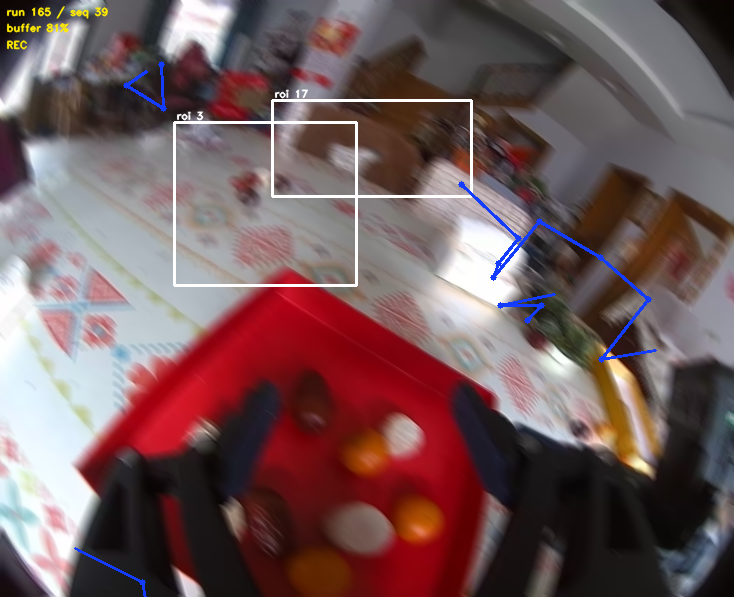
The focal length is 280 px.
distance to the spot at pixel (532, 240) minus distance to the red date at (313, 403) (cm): 331.0
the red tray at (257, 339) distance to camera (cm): 22.3
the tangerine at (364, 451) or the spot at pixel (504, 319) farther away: spot at pixel (504, 319)
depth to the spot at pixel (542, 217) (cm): 326.8
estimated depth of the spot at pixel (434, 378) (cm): 25.5
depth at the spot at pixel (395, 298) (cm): 34.9
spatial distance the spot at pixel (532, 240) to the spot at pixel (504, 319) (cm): 386.7
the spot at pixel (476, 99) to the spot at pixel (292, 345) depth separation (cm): 314.5
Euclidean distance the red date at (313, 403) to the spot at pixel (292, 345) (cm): 7.1
